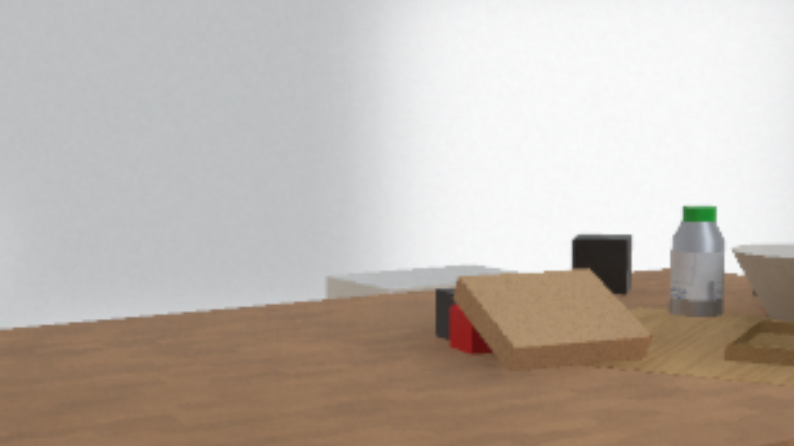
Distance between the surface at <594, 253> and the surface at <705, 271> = 16.7cm
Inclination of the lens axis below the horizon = 5 deg
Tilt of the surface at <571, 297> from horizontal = 26 deg
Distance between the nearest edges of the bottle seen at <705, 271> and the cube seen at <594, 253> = 10.2cm
